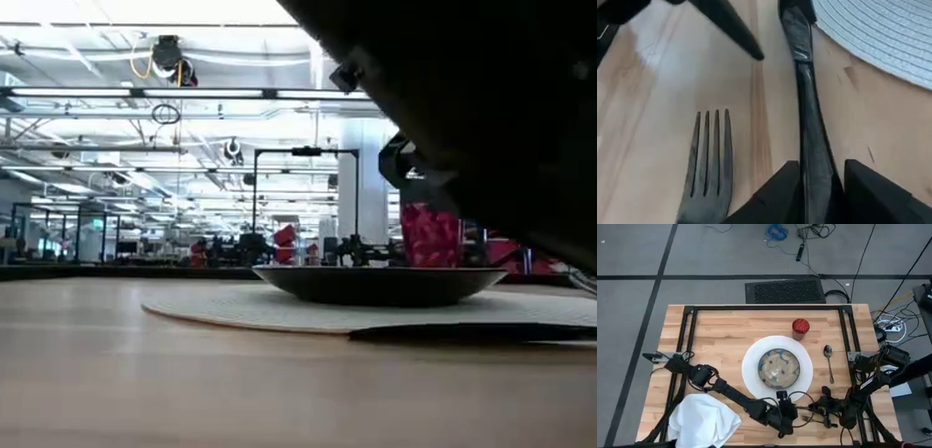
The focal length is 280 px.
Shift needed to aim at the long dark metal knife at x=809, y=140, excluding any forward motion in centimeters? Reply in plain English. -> 0.5 cm left and 1.2 cm up to line up with the long dark metal knife at x=809, y=140.
